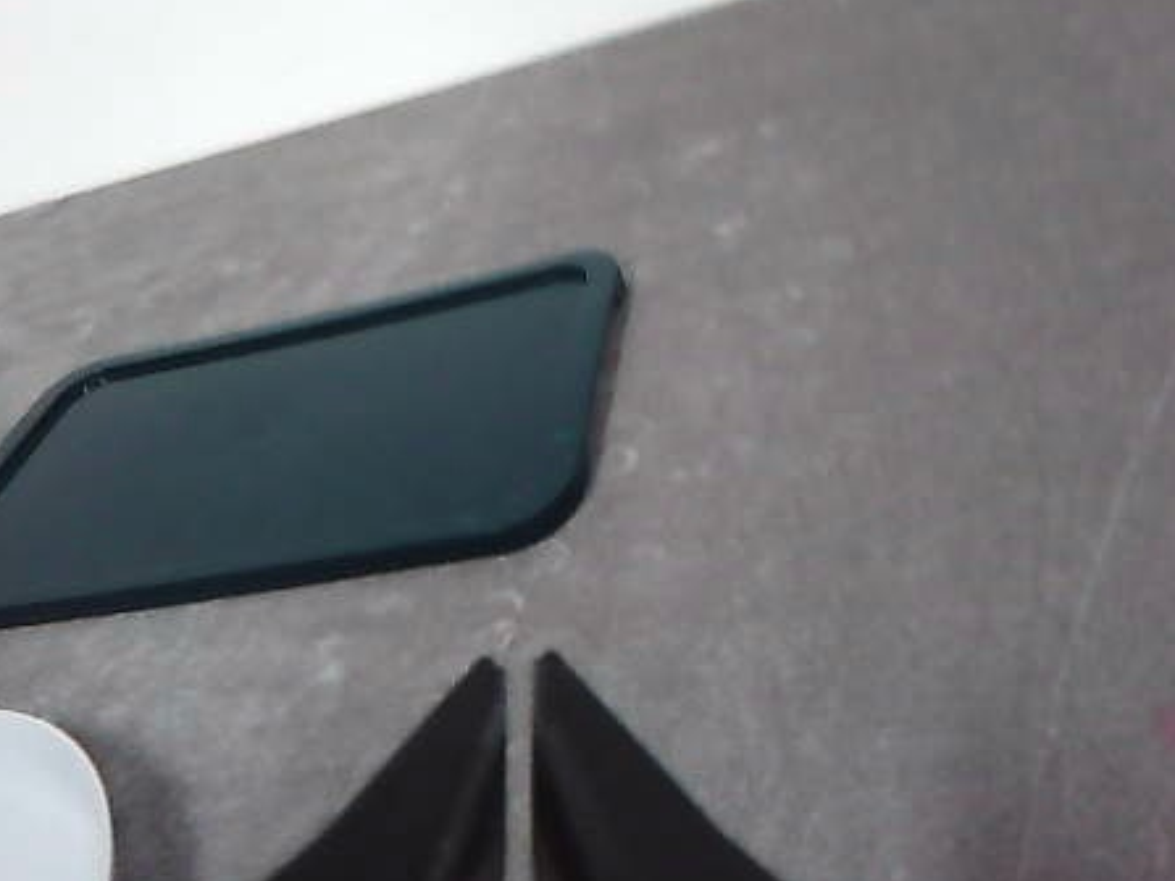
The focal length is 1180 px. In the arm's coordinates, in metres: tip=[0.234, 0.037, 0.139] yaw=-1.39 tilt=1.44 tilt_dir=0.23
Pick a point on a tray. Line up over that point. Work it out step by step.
Tray: pixel (279, 456)
Spot straight below the gripper: below the image
Offset right in the image ≈ -0.128 m
Offset up in the image ≈ 0.267 m
Image right, in the arm's axes = (cos(yaw), sin(yaw)) = (cos(-1.39), sin(-1.39)) = (0.180, -0.984)
Image up, in the arm's axes = (-sin(yaw), cos(yaw)) = (0.984, 0.180)
Move = offset right · image right + offset up · image up = -0.128 · (0.180, -0.984) + 0.267 · (0.984, 0.180) = (0.240, 0.174) m
Target = tip + move = (0.234, 0.037) + (0.240, 0.174) = (0.474, 0.211) m
Distance to move = √(0.240² + 0.174²) = 0.296 m
Already lined up (within 0.02 m)? 0.296 ≥ 0.02, so no
